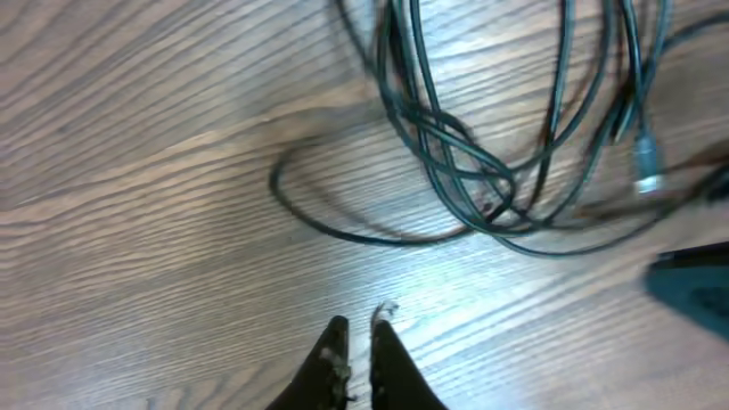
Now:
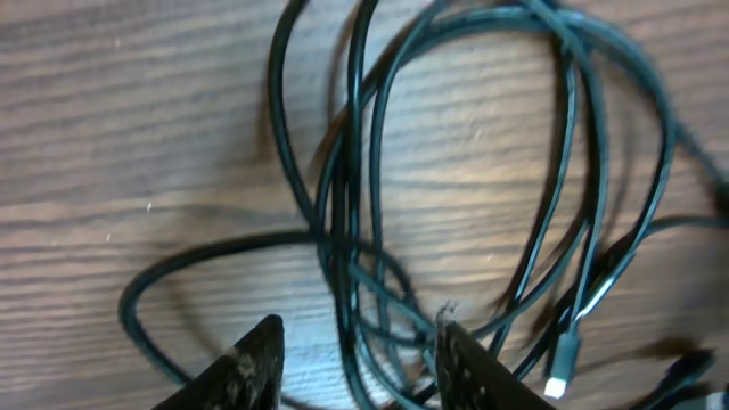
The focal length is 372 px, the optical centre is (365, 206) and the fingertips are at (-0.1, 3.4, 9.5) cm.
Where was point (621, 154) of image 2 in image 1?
out of view
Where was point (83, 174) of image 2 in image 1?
[223, 108]
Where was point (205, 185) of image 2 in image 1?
[298, 96]
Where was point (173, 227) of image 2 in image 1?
[285, 130]
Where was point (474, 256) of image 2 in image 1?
[509, 105]
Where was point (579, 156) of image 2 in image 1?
out of view
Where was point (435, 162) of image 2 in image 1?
[459, 36]
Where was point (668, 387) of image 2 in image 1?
[709, 184]
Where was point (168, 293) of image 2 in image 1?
[295, 175]
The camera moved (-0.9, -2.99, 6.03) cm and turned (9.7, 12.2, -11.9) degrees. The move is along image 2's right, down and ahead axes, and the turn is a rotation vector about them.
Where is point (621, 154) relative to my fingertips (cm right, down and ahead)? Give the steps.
Match in image 1: out of view, so can't triangulate
Depth ≈ 17.2 cm
Right of the camera ≈ 12.0 cm
Down from the camera ≈ -2.4 cm
From the fingertips = (right, down, depth) - fingertips = (12.0, -2.4, 17.2) - (-0.1, 3.4, 9.5) = (12.1, -5.8, 7.7) cm
Between the fingers? no
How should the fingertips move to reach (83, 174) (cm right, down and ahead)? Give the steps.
Match in image 1: (223, 108)
Lens distortion: small
Corrected for the turn = (223, 108) rotated by (-9.7, -12.2, 11.9) degrees = (150, 129)
Disparity in x = 150 - 83 = 67 px
Pixels from centre = 150 - 365 = -215 px
Depth = (focal length × move right - pixels from centre × move ahead) / disparity = (372 × (-0.9) - (-215) × 6.03) / 67 = (-334.8 - (-1296.45)) / 67 = 961.65 / 67 = 14.4 cm
Right of the camera ≈ -11.1 cm
Down from the camera ≈ -1.2 cm
From the fingertips = (right, down, depth) - fingertips = (-11.1, -1.2, 14.4) - (-0.1, 3.4, 9.5) = (-11.0, -4.6, 4.9) cm
Between the fingers? no
